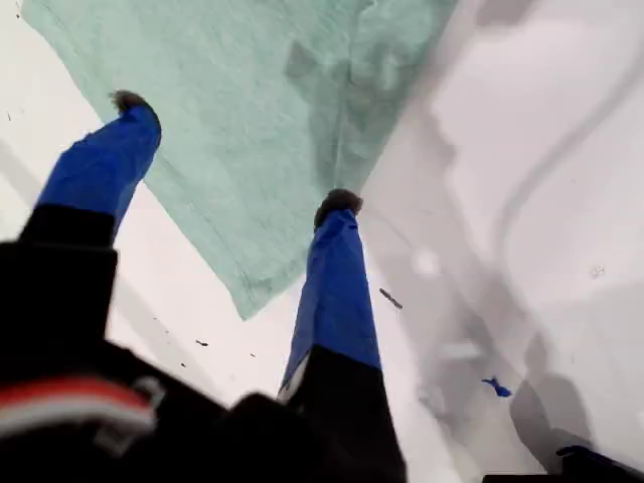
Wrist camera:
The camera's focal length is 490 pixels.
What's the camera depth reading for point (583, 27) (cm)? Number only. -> 19.8
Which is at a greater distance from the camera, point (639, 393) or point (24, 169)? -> point (24, 169)
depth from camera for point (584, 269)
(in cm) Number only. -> 23.0
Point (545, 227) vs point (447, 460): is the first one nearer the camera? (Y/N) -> Y
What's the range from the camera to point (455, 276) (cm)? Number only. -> 25.9
